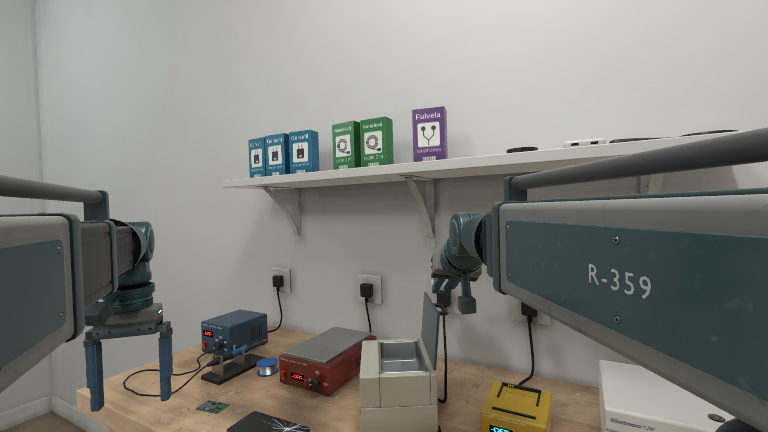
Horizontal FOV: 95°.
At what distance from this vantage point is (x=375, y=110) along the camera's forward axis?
1.044m

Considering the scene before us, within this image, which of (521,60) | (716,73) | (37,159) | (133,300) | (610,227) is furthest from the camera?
(37,159)

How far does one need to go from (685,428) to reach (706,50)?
2.215 feet

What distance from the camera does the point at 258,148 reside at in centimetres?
109.8

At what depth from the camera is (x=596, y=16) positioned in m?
0.770

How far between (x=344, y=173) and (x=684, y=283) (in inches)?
29.80

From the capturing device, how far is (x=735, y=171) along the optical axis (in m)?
0.670

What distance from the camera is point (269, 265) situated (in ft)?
4.191

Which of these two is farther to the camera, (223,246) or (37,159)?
(37,159)

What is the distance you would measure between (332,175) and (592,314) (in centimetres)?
73.3

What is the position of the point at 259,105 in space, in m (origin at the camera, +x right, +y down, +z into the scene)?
(-0.447, -0.397, 1.275)

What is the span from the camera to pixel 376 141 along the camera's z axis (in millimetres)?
895

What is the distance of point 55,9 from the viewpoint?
204.9cm

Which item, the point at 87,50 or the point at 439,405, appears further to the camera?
the point at 87,50

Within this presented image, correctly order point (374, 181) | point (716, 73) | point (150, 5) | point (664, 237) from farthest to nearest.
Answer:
point (150, 5)
point (374, 181)
point (716, 73)
point (664, 237)

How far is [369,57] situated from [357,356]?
0.832 meters

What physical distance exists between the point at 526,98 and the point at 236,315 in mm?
1015

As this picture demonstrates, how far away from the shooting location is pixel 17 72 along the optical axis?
83.39 inches

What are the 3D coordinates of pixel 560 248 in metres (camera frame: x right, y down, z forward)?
(0.117, 0.022, 0.236)

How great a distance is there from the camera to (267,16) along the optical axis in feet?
4.074

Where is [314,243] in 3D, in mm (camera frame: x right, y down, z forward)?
(-230, 91, 1173)

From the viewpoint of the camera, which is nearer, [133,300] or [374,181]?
[133,300]

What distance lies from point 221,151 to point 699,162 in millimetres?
1460
